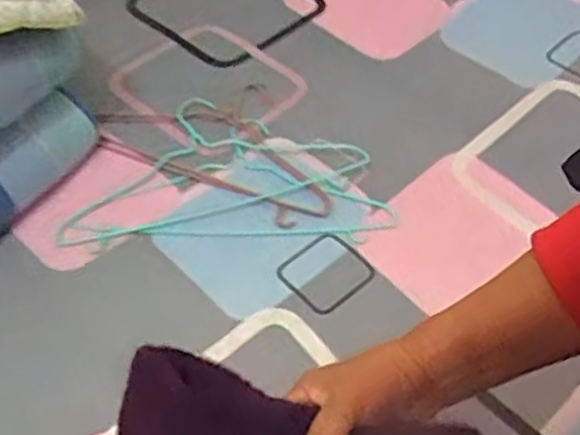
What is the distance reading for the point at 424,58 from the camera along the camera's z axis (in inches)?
49.15

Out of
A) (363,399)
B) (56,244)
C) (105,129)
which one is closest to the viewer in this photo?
(363,399)

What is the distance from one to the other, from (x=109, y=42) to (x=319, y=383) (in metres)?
0.861

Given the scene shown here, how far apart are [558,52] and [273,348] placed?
0.736m

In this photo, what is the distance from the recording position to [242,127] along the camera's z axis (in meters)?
1.135

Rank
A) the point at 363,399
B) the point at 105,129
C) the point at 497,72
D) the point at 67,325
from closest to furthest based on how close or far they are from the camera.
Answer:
the point at 363,399 → the point at 67,325 → the point at 105,129 → the point at 497,72

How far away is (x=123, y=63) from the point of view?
1182mm

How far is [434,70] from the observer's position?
4.067 feet

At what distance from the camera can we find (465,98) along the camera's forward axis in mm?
1236

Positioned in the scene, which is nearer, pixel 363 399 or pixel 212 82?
pixel 363 399

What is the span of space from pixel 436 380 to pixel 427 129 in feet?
2.526

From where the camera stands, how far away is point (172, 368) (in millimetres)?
508

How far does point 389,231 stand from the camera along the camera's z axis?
3.302 ft

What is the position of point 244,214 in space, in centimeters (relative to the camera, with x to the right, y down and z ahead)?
(-6.3, -0.3, 102.2)

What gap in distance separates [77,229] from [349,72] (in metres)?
0.501

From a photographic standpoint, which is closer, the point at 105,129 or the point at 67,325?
the point at 67,325

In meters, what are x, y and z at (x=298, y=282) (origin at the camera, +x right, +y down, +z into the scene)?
(0.010, 0.083, 0.941)

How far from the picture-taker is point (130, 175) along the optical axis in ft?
3.512

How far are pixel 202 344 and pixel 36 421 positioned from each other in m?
0.204

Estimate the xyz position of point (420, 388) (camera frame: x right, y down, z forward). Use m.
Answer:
(0.085, 0.112, 0.484)

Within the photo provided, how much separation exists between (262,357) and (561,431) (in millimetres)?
344

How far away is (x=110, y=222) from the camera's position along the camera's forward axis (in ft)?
3.366

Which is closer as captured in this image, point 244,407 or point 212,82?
point 244,407
